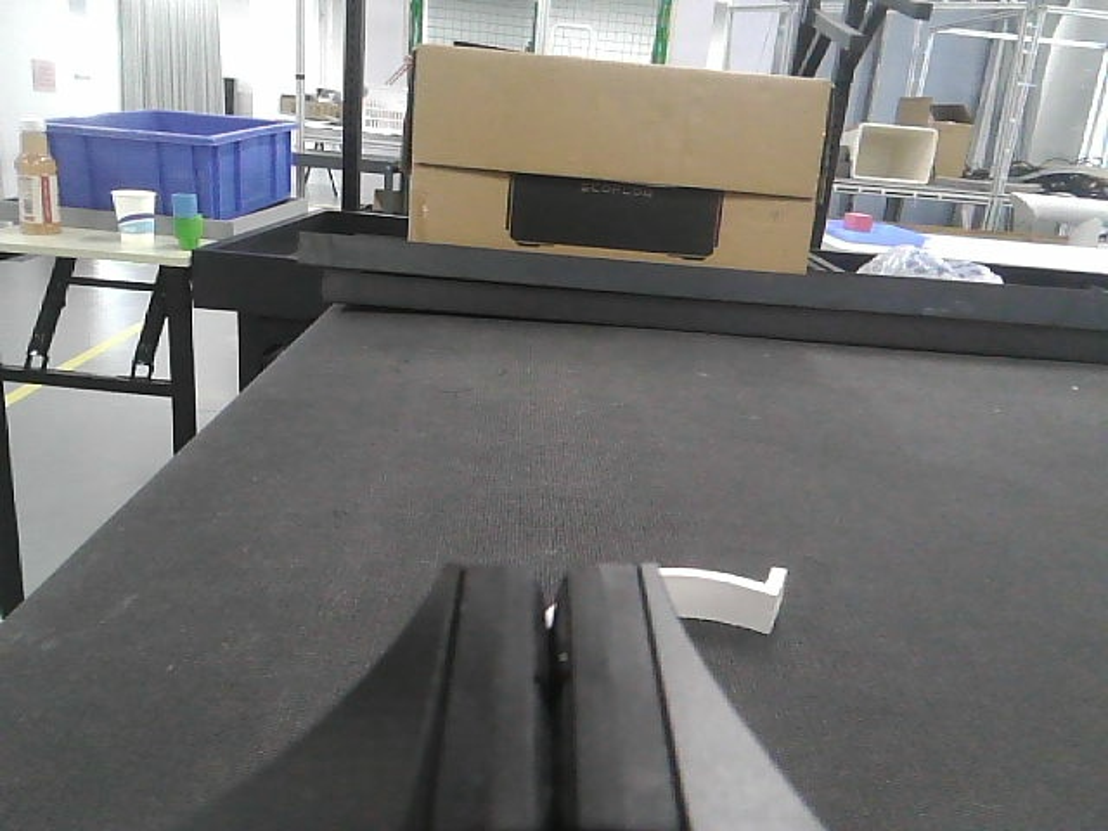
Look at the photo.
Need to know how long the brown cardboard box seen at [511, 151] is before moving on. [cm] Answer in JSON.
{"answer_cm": 45.6}
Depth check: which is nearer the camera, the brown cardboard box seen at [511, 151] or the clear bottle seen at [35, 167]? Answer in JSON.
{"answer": "brown cardboard box"}
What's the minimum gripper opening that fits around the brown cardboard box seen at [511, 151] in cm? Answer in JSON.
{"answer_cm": 21.1}
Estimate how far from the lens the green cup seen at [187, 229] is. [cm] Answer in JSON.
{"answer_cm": 136.0}
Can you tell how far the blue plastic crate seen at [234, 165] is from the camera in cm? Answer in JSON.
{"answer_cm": 153.3}
